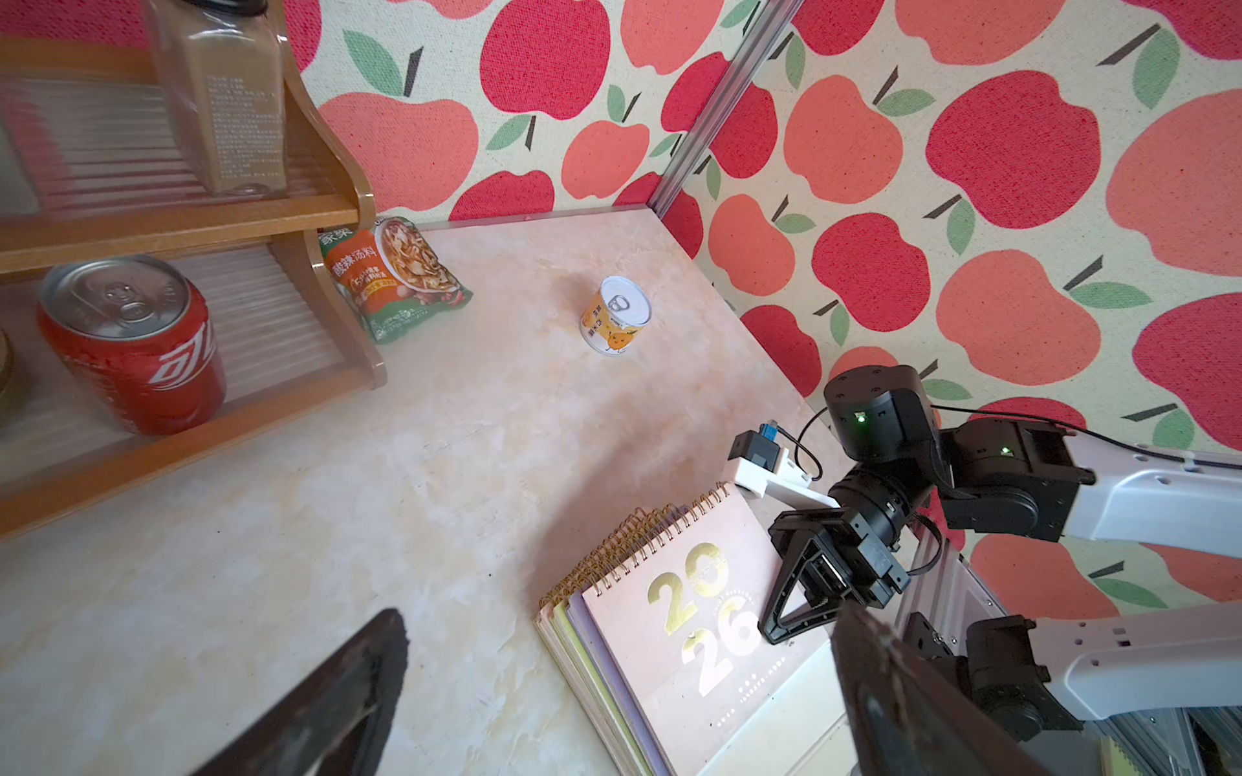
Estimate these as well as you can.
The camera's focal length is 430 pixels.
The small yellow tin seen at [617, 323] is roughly sixty-six millimetres across.
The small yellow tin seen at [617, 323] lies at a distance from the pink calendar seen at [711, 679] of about three hundred forty-four millimetres.
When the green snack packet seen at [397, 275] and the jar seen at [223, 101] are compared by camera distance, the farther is the green snack packet.
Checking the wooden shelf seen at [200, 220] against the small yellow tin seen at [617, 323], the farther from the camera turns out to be the small yellow tin.
